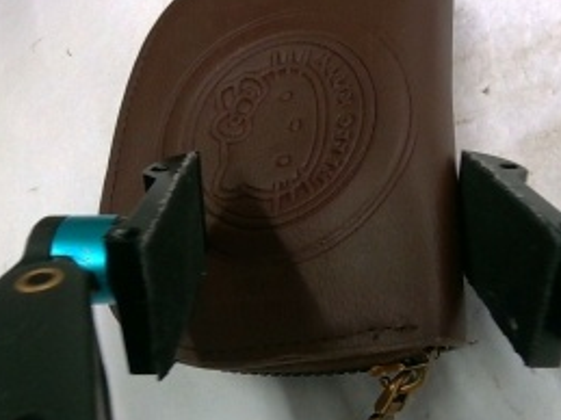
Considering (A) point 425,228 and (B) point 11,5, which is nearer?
(A) point 425,228

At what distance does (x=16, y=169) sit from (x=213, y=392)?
11.8 centimetres

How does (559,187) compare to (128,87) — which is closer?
(559,187)

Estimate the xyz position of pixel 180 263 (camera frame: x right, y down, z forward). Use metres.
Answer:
(-0.017, 0.009, 0.083)

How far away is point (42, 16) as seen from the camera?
211 mm

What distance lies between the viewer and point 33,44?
0.205 meters

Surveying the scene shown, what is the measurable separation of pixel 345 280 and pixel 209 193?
0.038m

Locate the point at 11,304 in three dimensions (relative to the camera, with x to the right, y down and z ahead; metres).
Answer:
(-0.036, 0.013, 0.063)

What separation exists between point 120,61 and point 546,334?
16.6cm

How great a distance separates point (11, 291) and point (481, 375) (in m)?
0.088

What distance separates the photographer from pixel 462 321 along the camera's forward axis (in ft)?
0.283

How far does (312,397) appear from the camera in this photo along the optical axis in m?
0.108

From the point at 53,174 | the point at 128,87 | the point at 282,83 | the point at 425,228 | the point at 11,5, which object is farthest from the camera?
the point at 11,5

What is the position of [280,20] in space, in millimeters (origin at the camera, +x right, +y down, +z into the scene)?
(0, -46, 115)

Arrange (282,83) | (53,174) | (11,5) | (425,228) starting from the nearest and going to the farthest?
(425,228)
(282,83)
(53,174)
(11,5)

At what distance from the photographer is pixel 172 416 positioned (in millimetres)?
119

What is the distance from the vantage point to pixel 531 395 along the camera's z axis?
0.301 feet

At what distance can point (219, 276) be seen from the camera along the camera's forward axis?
0.330 ft

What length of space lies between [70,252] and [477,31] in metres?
0.116

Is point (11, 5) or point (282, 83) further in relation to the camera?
point (11, 5)

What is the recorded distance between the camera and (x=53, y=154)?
0.565ft

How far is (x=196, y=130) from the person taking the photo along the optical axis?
11.7cm

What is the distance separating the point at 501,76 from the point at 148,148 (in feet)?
0.307
